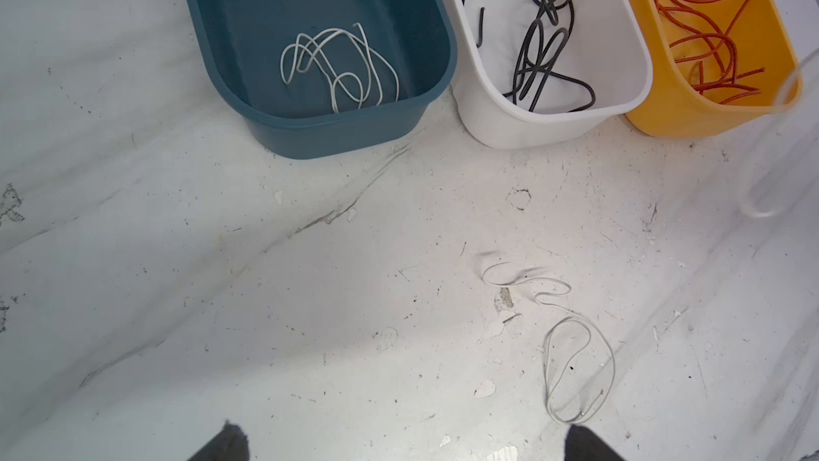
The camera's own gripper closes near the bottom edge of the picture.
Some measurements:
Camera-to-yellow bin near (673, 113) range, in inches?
12
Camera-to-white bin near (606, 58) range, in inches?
12
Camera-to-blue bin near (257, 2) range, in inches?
11
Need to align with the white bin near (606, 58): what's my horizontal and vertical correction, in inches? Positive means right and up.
[7, 4]
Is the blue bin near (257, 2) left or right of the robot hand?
left
